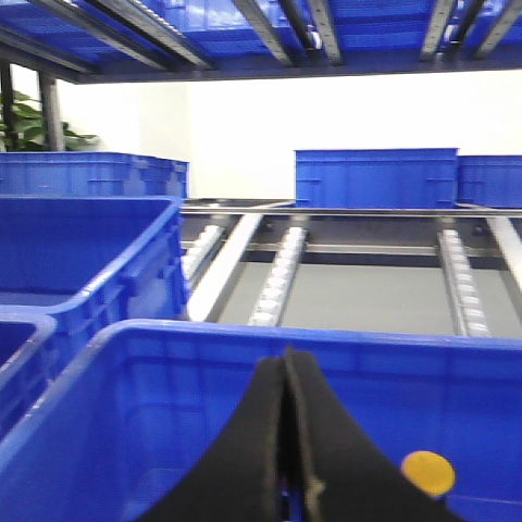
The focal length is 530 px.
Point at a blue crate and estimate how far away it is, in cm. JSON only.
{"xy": [398, 178], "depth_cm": 144.9}
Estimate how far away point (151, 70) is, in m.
2.121
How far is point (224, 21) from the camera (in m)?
1.723
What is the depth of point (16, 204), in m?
0.819
